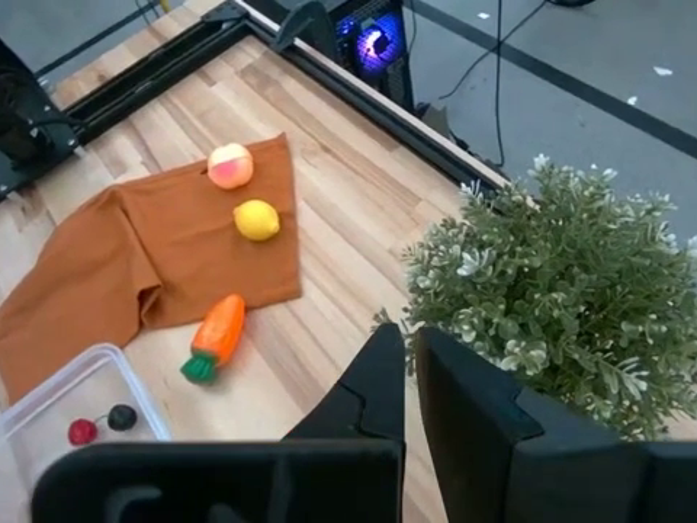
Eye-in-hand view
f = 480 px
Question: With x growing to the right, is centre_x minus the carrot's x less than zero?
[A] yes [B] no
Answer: [B] no

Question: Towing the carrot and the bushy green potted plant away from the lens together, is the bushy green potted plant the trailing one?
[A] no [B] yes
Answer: [B] yes

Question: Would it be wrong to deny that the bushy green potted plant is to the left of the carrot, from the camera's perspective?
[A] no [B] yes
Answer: [A] no

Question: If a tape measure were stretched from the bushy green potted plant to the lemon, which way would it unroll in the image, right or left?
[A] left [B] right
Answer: [A] left

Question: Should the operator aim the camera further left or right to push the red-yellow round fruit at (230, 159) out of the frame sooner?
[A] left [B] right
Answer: [B] right

